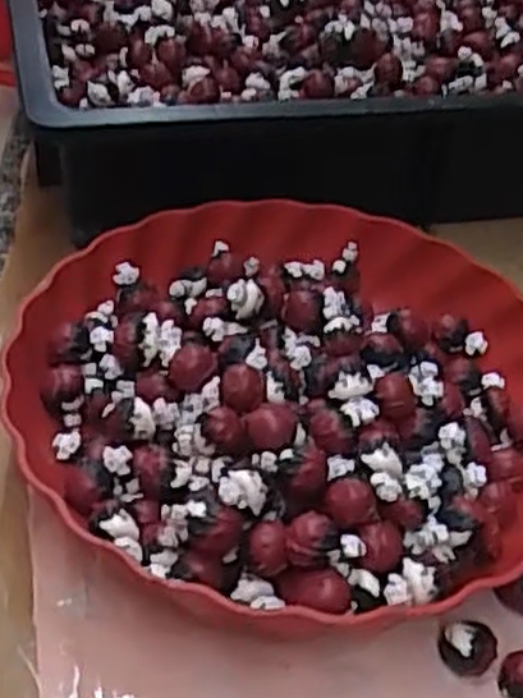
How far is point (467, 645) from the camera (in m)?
0.332
